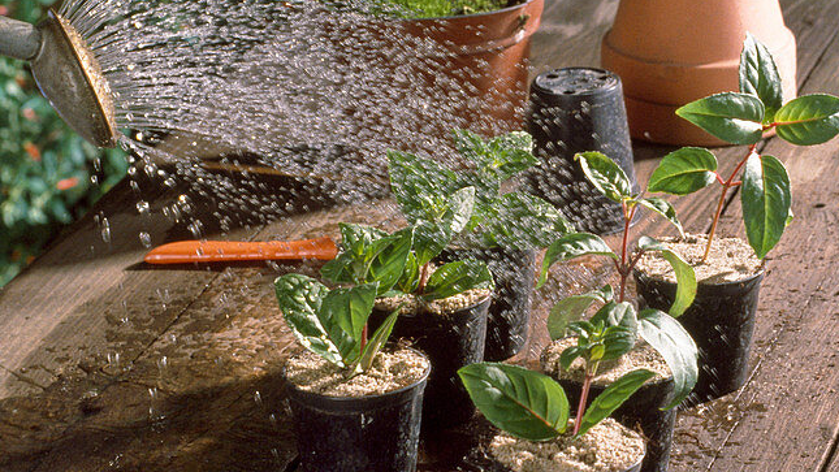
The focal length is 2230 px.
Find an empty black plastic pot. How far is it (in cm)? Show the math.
Position in the image: (574, 131)
Edges: (571, 66), (588, 230)
Span in the image = √((588 - 571)² + (230 - 66)²) = 165 px
True span ≈ 9.9 cm
Depth = focal length · true span / span in the image = 2230 · 9.9 / 165 = 133.8 cm
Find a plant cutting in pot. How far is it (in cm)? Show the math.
Position in the image: (757, 209)
Edges: (693, 398), (769, 52)
Span in the image = √((769 - 693)² + (398 - 52)²) = 354 px
True span ≈ 18.3 cm
Depth = focal length · true span / span in the image = 2230 · 18.3 / 354 = 115.3 cm
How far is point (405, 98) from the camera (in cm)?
138.9
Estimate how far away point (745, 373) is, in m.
1.22
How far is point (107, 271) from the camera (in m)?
1.34
